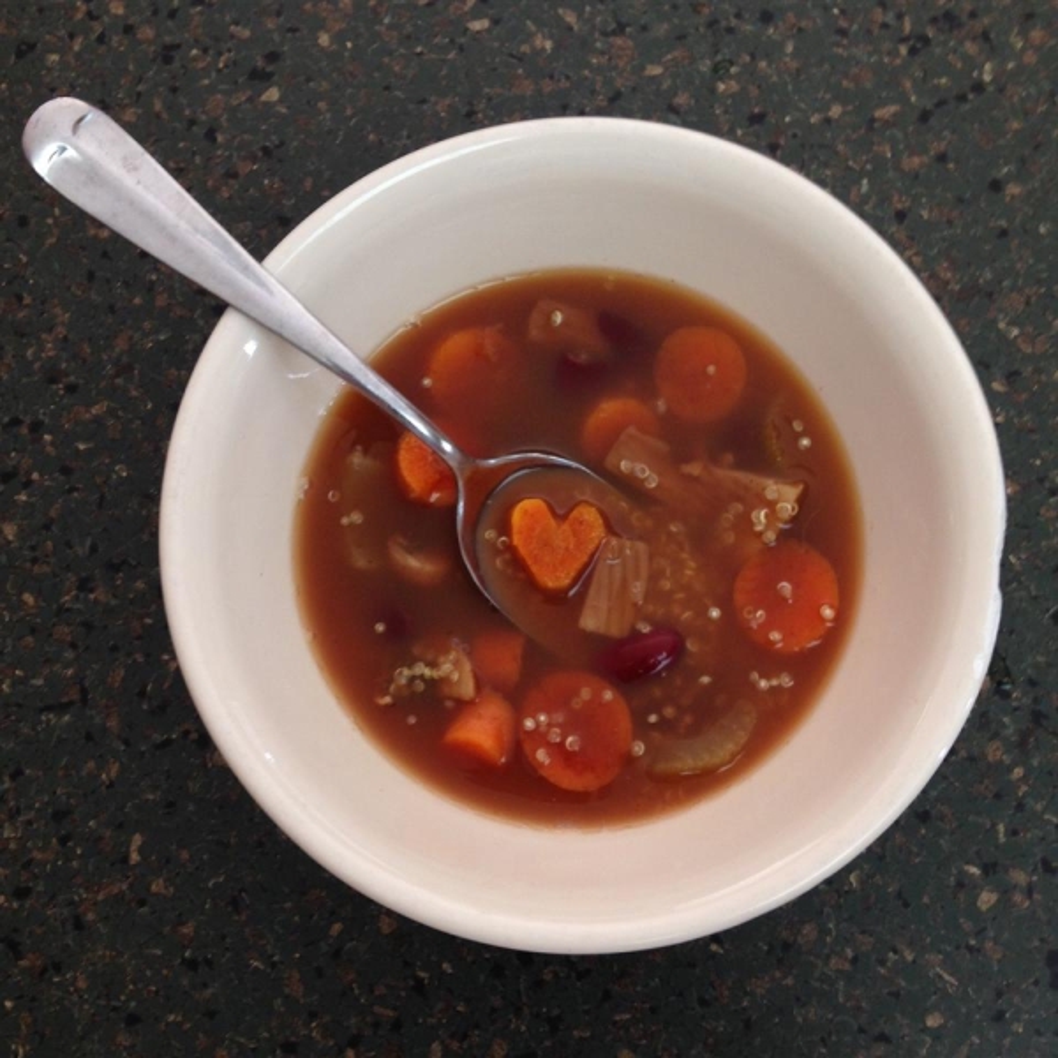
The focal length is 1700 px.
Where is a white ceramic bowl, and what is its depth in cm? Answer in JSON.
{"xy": [760, 281], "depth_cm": 34.8}
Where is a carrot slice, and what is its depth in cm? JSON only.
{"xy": [575, 730], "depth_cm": 35.8}
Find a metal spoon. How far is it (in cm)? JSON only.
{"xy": [256, 295], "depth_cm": 32.3}
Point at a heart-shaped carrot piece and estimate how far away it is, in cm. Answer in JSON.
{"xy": [556, 542], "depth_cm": 36.8}
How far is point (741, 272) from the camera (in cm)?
34.9
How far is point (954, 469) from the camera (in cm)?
31.7
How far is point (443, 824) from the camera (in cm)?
33.7
